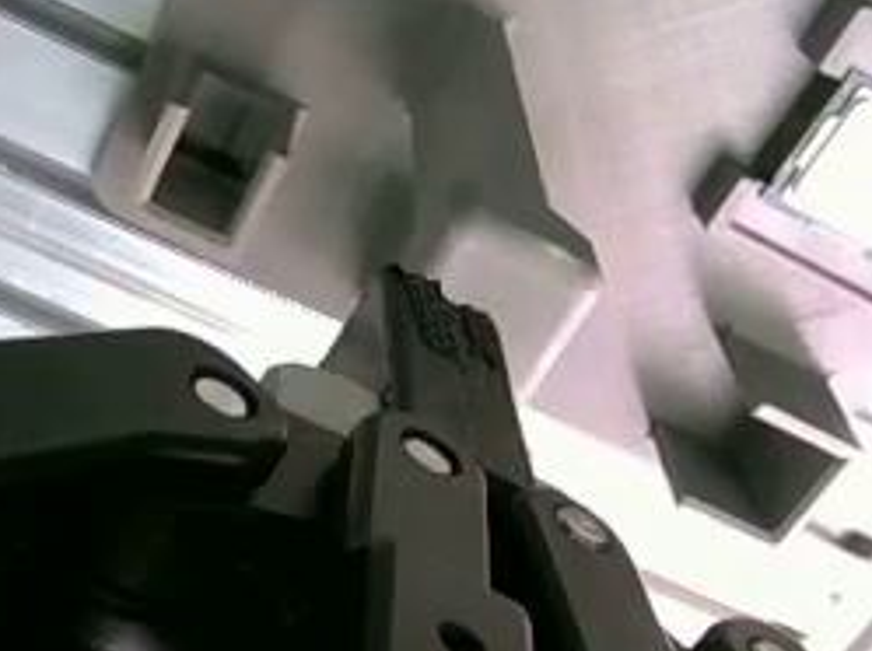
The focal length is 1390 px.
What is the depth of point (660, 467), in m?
0.415
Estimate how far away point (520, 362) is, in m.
0.230
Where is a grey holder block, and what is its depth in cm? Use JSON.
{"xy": [754, 477], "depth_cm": 38.5}
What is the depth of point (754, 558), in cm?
43.1
